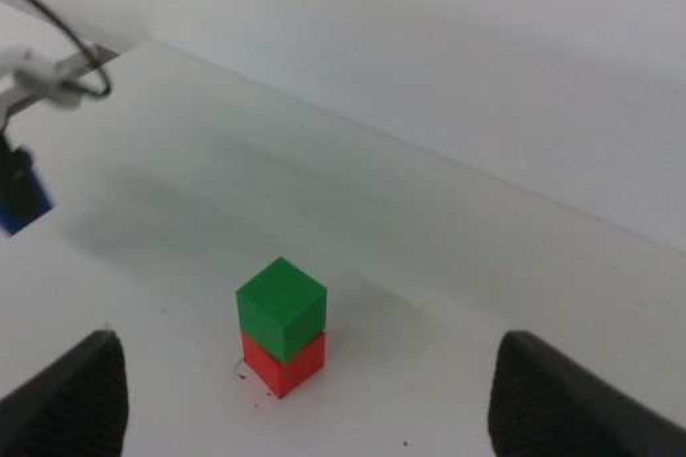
Is the small matte green cube near (283,296) within a radius of 20 inches around the gripper fingertips?
yes

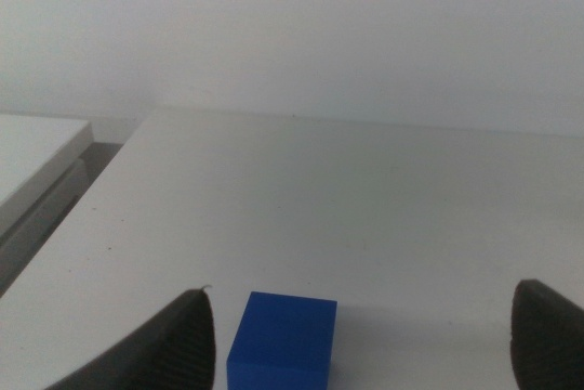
Is the small matte blue cube near (279,356) within a radius of 2 inches around the gripper fingertips?
no

